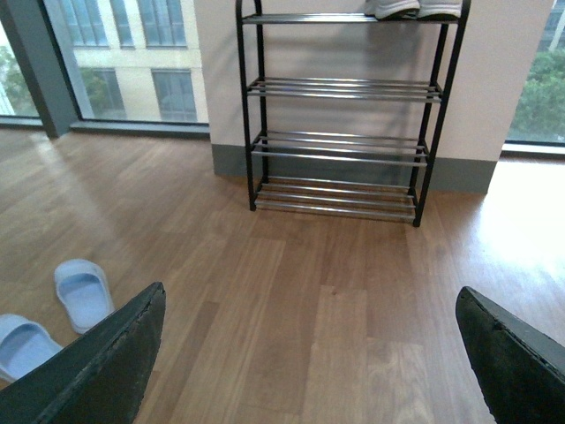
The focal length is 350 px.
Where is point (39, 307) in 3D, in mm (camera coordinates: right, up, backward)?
(-550, -207, -786)

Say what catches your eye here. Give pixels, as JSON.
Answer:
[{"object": "rack", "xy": [248, 116]}]

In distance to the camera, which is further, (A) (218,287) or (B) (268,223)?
(B) (268,223)

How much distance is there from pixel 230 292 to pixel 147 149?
1026 mm

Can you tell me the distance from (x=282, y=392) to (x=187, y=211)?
67.4cm

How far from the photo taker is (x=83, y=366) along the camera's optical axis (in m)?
0.066

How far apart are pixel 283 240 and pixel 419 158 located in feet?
1.786

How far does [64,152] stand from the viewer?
1.562 m

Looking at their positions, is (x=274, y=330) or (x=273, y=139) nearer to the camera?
(x=274, y=330)

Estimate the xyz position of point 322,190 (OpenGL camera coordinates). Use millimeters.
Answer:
(136, 88, -1204)

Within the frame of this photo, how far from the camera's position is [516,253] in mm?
911

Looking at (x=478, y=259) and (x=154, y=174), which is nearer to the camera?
(x=478, y=259)

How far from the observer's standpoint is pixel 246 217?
1.080 meters

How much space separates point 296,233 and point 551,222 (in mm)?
760

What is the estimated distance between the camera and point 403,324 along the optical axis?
72.4 cm

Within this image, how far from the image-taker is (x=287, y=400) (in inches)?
23.57

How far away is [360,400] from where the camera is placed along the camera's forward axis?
59.5cm

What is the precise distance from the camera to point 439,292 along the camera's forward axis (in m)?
0.796
